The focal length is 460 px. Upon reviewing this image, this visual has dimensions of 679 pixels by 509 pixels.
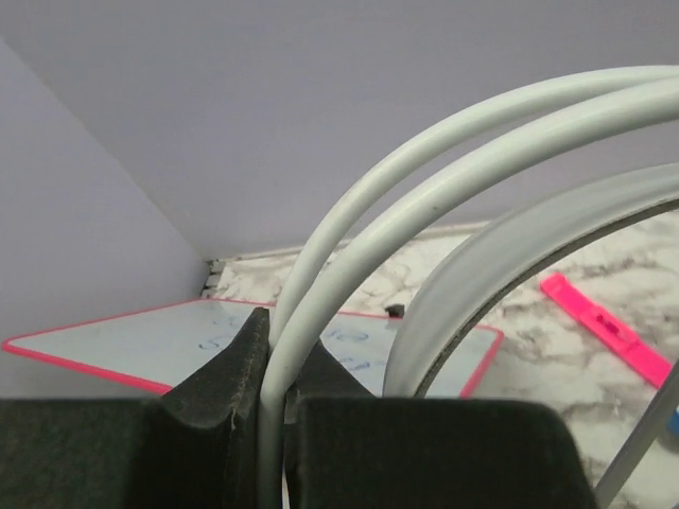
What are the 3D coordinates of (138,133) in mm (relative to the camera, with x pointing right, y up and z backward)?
(-271, 164, -599)

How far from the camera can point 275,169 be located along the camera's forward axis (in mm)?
616

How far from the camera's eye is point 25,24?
0.49m

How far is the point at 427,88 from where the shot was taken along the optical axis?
495 millimetres

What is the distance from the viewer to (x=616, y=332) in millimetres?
460

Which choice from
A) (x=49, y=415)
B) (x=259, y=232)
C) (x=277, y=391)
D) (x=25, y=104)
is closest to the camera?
(x=49, y=415)

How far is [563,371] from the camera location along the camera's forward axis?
0.47 meters

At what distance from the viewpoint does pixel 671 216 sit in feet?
1.76

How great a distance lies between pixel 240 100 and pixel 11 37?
27.7 cm

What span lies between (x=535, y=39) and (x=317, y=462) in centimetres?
49.6

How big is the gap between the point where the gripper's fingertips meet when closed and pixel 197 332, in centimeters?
35.3

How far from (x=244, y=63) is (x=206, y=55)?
4.3 centimetres

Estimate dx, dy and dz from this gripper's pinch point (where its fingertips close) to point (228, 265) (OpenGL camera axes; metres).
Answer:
(-0.169, 0.002, -0.614)

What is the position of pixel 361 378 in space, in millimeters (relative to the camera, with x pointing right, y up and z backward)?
(15, -91, -337)

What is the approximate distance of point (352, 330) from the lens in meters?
0.50

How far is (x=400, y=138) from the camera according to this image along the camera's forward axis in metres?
0.55

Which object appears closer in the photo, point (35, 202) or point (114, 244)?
point (35, 202)

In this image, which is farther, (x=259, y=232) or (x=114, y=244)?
(x=259, y=232)

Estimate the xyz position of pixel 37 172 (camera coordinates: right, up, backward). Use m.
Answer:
(-0.365, 0.100, -0.525)

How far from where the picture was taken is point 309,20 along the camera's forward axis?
45.3cm

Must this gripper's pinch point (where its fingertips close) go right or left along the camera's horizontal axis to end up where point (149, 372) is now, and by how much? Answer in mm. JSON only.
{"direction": "left", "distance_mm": 124}

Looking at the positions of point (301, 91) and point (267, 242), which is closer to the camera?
point (301, 91)

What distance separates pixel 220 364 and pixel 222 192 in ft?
1.98

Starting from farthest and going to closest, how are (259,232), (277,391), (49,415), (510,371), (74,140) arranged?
(259,232), (74,140), (510,371), (277,391), (49,415)

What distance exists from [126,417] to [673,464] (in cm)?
48.8

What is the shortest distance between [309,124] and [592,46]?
294mm

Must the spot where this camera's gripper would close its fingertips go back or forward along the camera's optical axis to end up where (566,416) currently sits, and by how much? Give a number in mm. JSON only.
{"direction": "forward", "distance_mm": 293}
